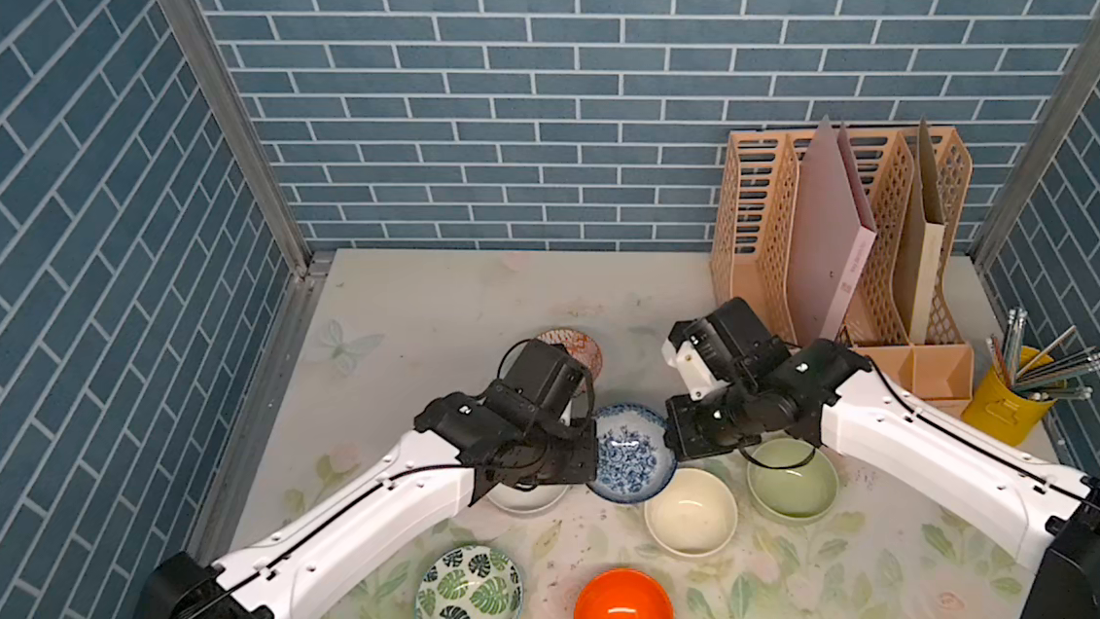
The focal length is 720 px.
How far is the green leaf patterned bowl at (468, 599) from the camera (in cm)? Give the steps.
True size: about 12.7 cm
Edges: (412, 599), (523, 599)
Apparent size = 523 - 412 = 111 px
Distance = focal length * true size / apparent size = 720 * 12.7 / 111 = 82.4 cm
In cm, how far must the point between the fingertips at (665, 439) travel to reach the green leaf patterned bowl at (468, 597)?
30.6
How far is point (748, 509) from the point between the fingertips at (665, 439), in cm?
19.1
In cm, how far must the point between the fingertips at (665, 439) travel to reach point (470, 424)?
31.3
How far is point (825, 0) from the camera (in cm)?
92.4
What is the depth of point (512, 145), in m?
1.094
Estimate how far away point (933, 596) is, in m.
0.874
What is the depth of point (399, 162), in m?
1.116
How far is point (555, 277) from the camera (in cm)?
121.5
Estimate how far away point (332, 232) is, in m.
1.225
